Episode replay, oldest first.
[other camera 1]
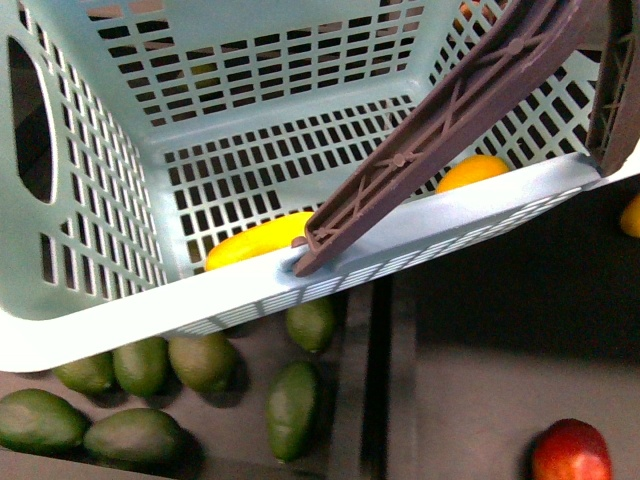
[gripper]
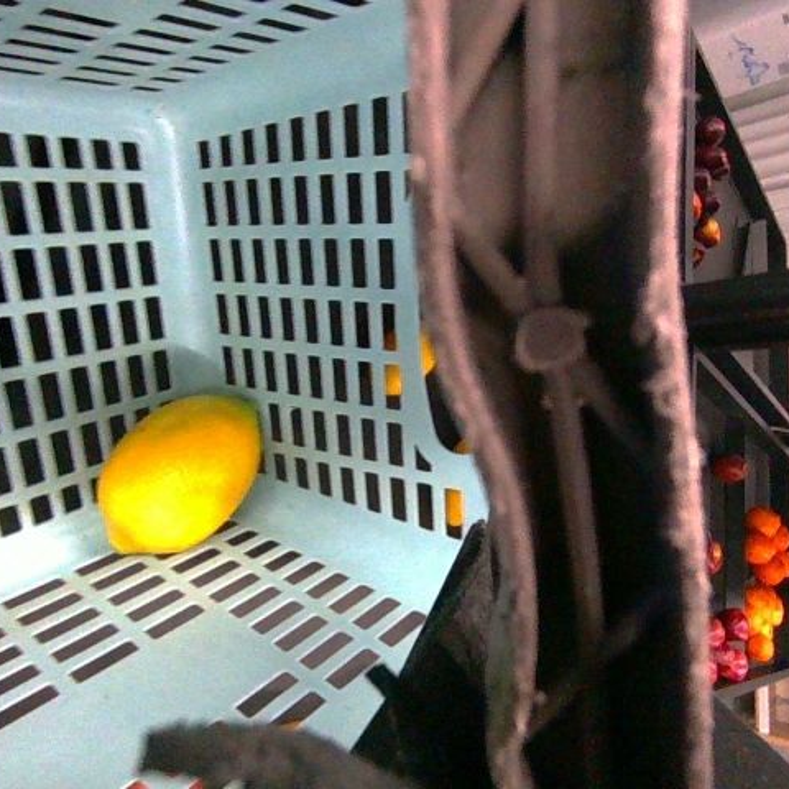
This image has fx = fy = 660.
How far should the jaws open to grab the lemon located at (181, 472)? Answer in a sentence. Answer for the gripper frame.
The estimated width of the lemon located at (181, 472) is 7.0 centimeters.
